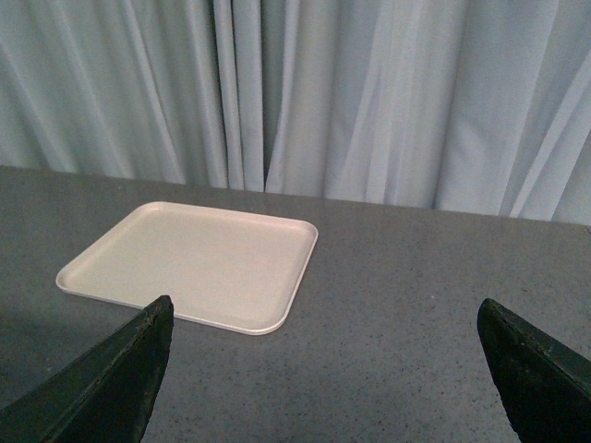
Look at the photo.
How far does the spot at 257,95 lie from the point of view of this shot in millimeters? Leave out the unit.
578

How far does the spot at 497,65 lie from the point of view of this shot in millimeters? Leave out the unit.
467

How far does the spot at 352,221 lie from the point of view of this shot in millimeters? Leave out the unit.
602

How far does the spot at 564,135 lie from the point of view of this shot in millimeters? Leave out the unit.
493

